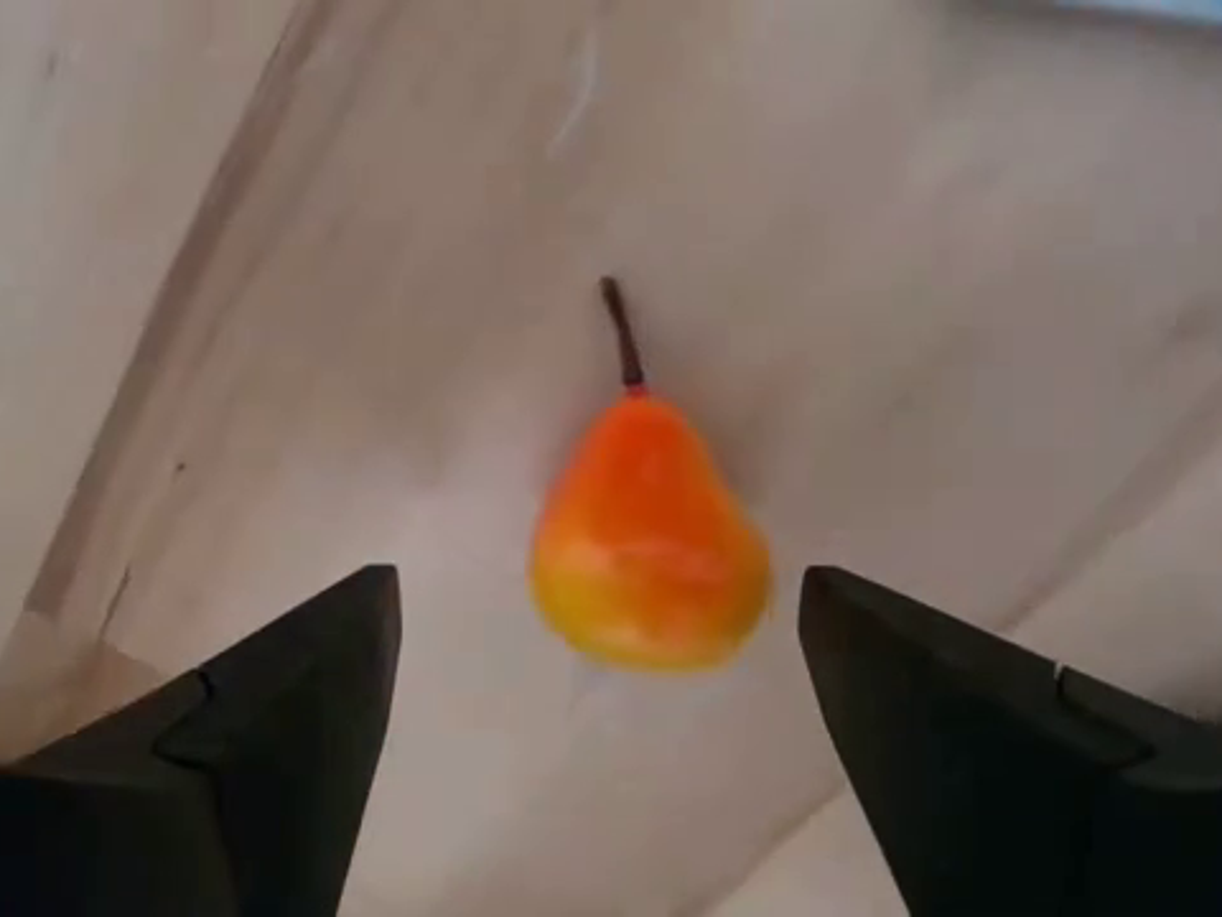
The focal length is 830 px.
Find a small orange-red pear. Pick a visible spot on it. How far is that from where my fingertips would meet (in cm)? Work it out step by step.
Where the fingertips would meet: at (607, 610), depth ≈ 11.0 cm
Small orange-red pear: at (653, 576), depth ≈ 9.5 cm
Ahead = object depth - fingertip depth = 9.5 - 11.0 = -1.5 cm
Right of the fingertips ≈ 0.4 cm
Down from the fingertips ≈ -0.6 cm
Total distance = sqrt(ahead^2 + right^2 + down^2) = sqrt((-1.5)^2 + 0.4^2 + (-0.6)^2) = 1.7 cm
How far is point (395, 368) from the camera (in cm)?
11.4
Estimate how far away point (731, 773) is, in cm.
14.3
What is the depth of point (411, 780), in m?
0.145
